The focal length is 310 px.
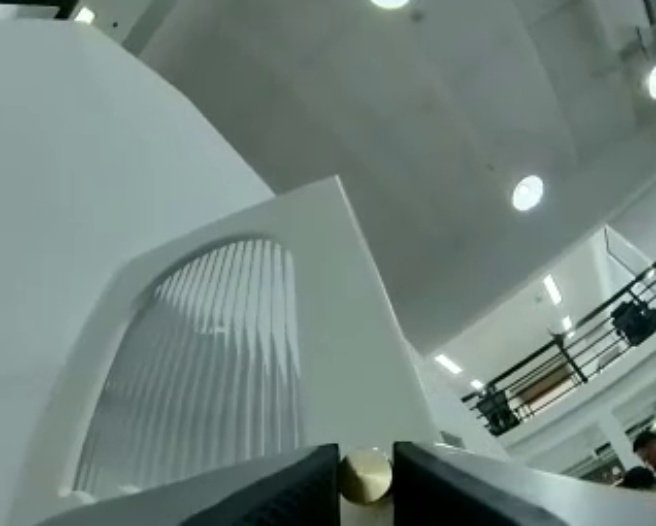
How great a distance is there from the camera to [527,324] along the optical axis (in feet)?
20.000

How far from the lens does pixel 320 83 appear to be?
14.074ft

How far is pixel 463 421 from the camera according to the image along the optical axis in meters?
1.710

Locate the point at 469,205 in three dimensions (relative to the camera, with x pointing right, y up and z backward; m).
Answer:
(2.545, 1.097, -5.308)

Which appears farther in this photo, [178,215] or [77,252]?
[178,215]

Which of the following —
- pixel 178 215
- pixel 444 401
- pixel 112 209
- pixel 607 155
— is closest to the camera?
pixel 112 209

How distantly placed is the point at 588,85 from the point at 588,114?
0.545 meters

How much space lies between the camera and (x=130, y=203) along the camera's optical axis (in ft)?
2.900

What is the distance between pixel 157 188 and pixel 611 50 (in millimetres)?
7231

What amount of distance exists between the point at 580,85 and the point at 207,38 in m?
6.055

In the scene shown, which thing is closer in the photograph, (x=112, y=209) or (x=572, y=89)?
(x=112, y=209)

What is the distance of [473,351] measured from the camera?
21.052 ft

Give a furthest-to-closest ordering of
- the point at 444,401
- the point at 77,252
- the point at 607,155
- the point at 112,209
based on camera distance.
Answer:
the point at 607,155 → the point at 444,401 → the point at 112,209 → the point at 77,252

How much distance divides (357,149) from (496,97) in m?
2.428

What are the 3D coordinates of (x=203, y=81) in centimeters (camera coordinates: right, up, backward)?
(-181.6, 261.1, -411.5)

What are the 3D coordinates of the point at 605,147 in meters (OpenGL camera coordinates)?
(5.452, 2.499, -4.717)

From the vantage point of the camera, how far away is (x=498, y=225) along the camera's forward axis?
5515mm

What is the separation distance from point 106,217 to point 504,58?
5.609 m

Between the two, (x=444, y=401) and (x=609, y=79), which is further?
(x=609, y=79)

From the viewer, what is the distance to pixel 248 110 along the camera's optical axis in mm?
4429

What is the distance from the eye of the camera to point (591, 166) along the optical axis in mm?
4855

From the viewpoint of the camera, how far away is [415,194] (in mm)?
5222

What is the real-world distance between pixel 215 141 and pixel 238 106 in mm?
3073
